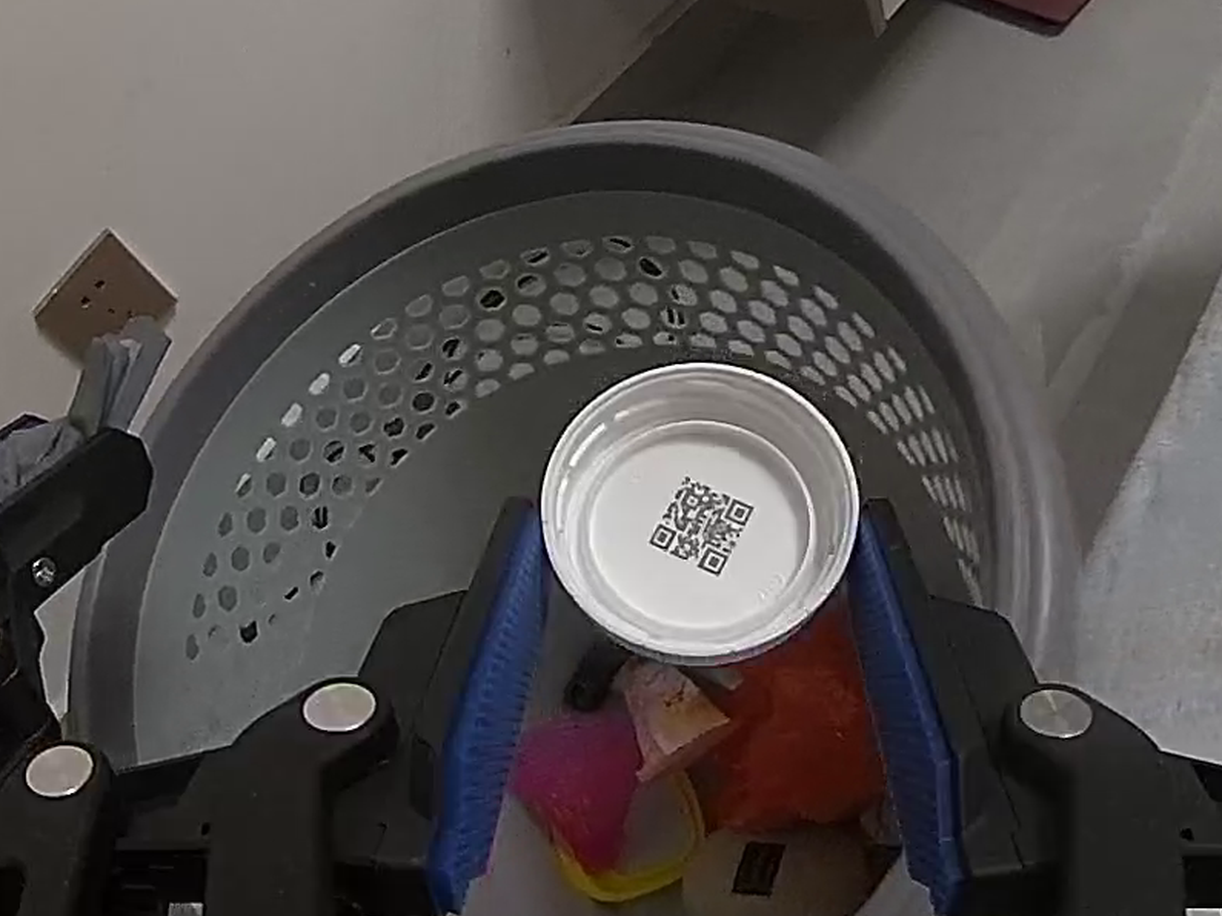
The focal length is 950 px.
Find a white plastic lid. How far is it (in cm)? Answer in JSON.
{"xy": [703, 498], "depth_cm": 12.7}
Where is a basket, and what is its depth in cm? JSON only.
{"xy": [345, 443], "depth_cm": 31.0}
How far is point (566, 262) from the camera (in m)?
0.299
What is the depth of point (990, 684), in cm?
8.3
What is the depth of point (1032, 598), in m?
0.154
